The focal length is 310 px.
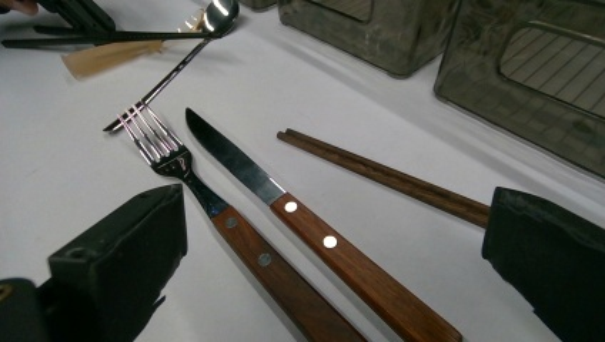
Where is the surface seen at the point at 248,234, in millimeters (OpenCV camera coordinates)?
(-25, 30, 145)

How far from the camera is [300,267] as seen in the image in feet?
0.47

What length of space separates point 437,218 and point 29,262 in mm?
204

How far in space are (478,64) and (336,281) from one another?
5.62 inches

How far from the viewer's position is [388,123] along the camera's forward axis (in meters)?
0.20

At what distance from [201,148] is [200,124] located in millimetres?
20

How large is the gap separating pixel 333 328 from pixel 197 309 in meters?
0.06

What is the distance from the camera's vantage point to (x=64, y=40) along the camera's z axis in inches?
11.96

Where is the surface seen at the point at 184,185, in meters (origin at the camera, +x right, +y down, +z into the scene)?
(-0.067, 0.009, 0.177)

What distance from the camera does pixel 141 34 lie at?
278 millimetres

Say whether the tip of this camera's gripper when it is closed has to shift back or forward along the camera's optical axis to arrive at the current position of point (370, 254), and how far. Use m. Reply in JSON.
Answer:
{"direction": "forward", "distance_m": 0.030}

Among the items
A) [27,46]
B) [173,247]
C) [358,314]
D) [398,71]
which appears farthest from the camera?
[27,46]

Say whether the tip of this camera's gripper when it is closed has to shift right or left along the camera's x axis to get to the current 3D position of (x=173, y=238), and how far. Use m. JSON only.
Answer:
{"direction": "left", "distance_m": 0.041}

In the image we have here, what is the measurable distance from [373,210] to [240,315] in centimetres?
7.9

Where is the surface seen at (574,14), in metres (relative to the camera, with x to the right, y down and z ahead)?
(0.116, -0.067, 0.131)

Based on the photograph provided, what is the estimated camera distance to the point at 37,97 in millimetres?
252

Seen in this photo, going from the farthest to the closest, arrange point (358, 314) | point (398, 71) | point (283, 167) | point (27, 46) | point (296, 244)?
point (27, 46) → point (398, 71) → point (283, 167) → point (296, 244) → point (358, 314)

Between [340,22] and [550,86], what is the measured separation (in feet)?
0.49

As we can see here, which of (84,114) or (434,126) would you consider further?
(84,114)

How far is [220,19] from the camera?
28.8cm

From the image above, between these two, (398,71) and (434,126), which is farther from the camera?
(398,71)

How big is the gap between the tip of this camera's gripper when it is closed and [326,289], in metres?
0.05

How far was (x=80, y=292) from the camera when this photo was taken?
0.167ft

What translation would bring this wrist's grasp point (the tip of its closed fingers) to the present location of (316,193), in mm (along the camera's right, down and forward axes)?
(-1, 5, 55)

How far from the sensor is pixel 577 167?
164mm

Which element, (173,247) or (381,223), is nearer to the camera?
(173,247)

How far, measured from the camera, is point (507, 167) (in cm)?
16.8
